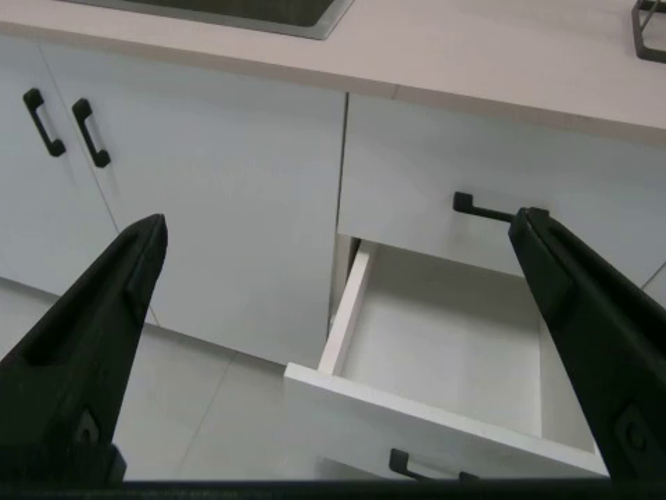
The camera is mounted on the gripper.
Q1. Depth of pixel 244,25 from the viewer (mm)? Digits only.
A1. 524

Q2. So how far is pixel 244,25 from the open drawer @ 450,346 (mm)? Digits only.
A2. 542

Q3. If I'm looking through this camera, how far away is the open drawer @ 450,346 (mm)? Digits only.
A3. 726

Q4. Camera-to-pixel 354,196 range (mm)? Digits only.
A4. 578

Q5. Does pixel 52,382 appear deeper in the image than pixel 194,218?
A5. no

